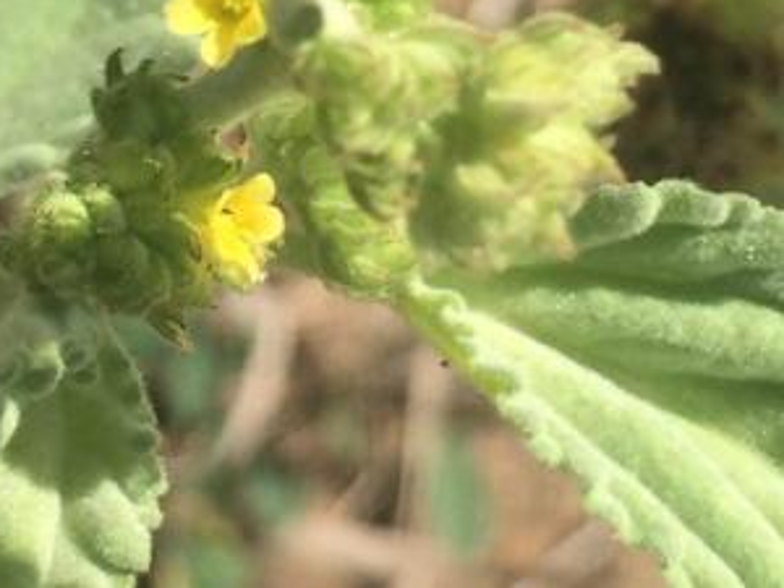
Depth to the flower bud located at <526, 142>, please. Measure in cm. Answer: 20.4 centimeters
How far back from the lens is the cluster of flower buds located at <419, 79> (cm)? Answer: 20.5 centimeters
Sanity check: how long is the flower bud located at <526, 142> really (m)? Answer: 0.016 meters
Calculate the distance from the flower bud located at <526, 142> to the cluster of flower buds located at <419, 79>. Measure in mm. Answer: 7 millimeters
